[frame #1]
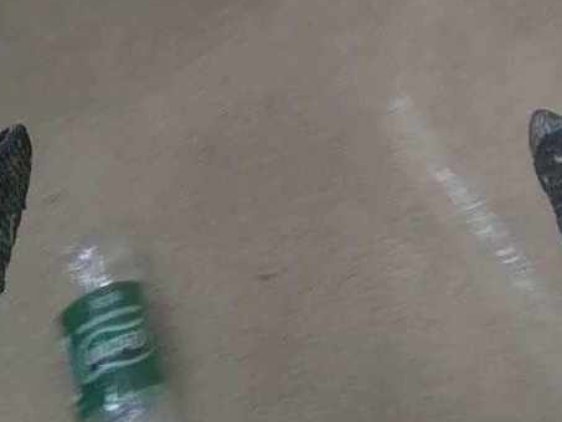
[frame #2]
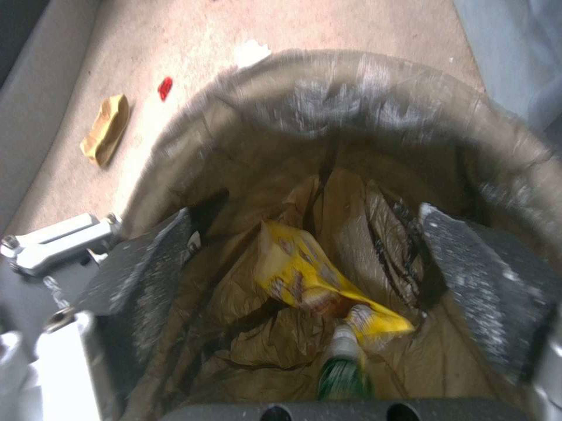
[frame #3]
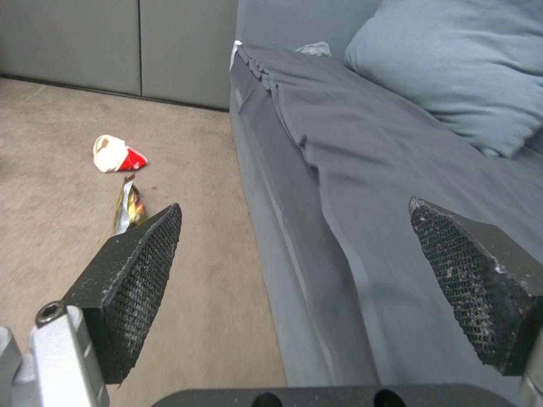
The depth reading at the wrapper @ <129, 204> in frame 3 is 663 mm.
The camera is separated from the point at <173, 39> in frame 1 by 560 mm.
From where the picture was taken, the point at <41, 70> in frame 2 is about 998 mm away.
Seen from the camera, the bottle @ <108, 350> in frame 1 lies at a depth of 419 mm.
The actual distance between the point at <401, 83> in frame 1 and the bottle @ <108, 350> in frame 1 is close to 326 mm.
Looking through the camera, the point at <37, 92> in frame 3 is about 989 mm away.
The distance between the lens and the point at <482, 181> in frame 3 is 443 mm.
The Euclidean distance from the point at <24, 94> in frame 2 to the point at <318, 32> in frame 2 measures 973 mm.
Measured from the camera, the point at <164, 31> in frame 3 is 1086 mm away.
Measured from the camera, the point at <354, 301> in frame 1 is 511 mm away.
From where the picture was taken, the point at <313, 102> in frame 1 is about 559 mm away.
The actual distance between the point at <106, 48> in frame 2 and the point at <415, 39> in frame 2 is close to 1224 mm.
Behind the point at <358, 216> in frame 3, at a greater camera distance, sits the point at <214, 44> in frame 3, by 873 mm.
